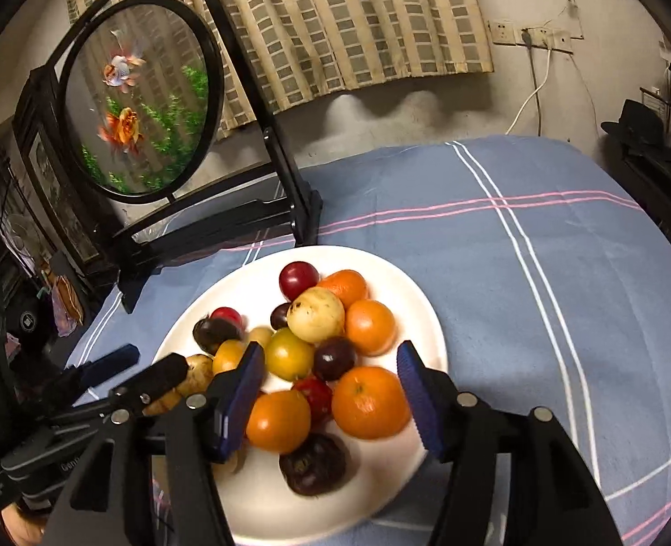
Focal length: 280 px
1. Is the round white plate @ (408, 307) nearer the camera than the point at (461, 384) is? (yes/no)
no
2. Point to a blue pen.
no blue pen in view
3. Find the blue checked desk cloth and give the pixel.
(560, 276)
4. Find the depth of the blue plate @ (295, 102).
blue plate not visible
